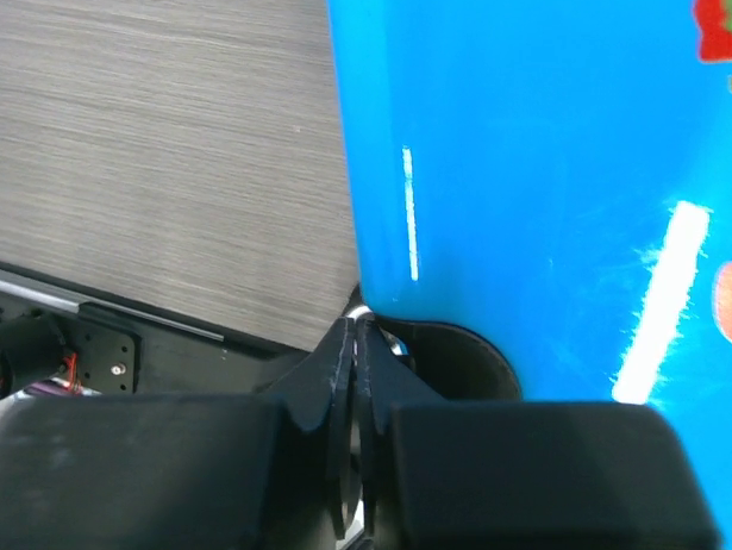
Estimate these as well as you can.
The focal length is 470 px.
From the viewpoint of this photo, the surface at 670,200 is 4.3 in away.
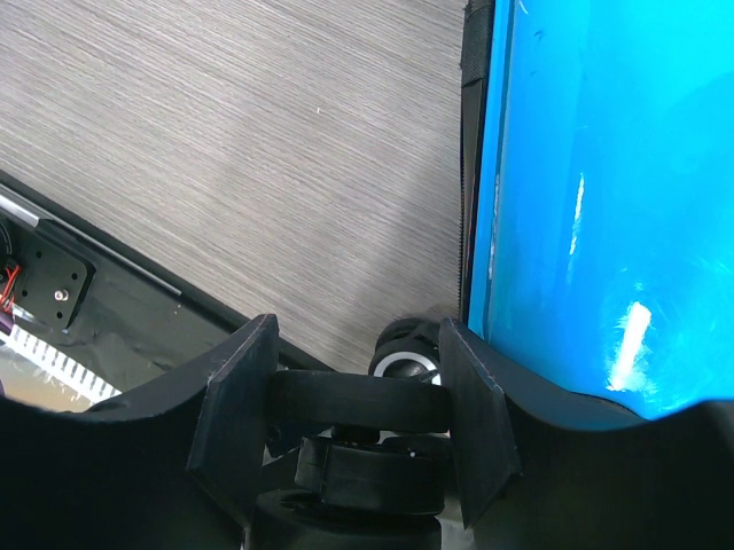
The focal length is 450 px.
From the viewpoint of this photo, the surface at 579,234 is 4.3 in away.
